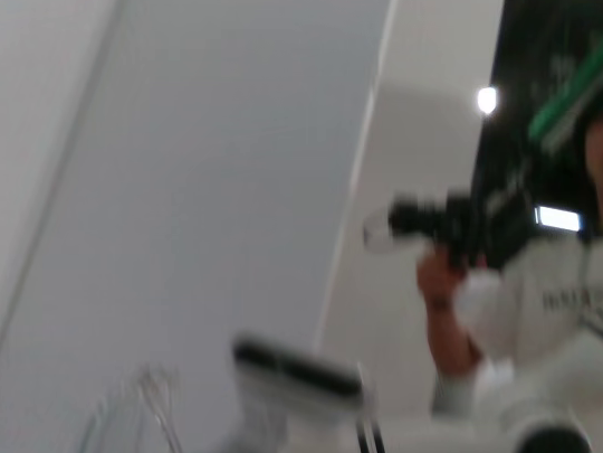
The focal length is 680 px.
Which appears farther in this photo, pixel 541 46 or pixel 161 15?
pixel 541 46

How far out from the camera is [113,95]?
946 millimetres

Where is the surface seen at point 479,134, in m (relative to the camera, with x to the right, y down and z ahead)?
(0.532, -0.274, 2.062)

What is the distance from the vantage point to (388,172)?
202.7 centimetres

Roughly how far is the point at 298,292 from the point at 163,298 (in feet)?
0.573

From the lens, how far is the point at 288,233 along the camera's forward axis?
2.948 feet

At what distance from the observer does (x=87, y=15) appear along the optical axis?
2.989 ft

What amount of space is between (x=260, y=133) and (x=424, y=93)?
4.187 feet

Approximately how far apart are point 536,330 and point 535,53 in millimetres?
3939

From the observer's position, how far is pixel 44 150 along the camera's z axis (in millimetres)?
866

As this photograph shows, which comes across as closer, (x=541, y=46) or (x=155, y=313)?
(x=155, y=313)

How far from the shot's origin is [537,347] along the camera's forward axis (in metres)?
1.216

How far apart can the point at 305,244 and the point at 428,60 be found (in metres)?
1.399

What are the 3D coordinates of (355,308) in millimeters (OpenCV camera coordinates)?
(151, 228, 1897)

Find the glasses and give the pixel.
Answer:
(131, 437)

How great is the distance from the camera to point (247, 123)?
93.7 cm

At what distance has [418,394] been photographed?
1.859 meters
